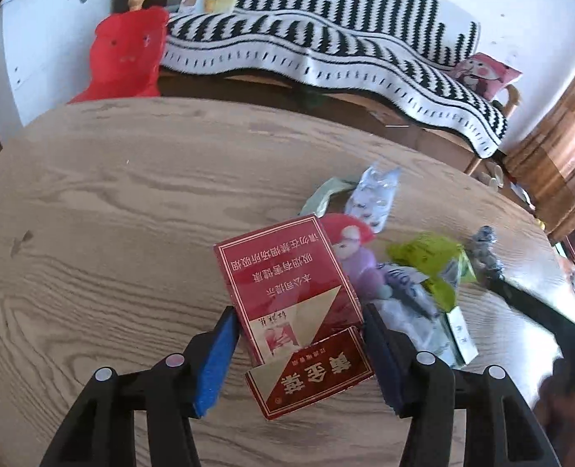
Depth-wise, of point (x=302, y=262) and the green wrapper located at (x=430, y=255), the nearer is point (x=302, y=262).
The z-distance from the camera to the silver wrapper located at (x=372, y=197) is twenty-four centimetres.
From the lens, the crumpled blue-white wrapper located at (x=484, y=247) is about twenty-four centimetres away.
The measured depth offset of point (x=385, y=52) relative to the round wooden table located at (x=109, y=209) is fifty-one centimetres.
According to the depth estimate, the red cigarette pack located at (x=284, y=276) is twelve centimetres from the camera.
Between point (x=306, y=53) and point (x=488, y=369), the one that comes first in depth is point (x=488, y=369).
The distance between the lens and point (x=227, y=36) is sixty-six centimetres.
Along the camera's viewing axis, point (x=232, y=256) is twelve centimetres out.
